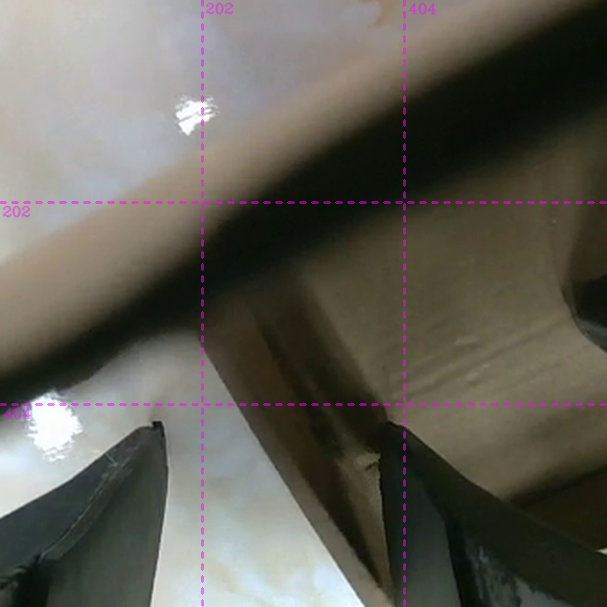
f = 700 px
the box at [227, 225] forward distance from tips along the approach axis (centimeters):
2.5
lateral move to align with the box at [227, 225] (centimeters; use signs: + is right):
-0.9
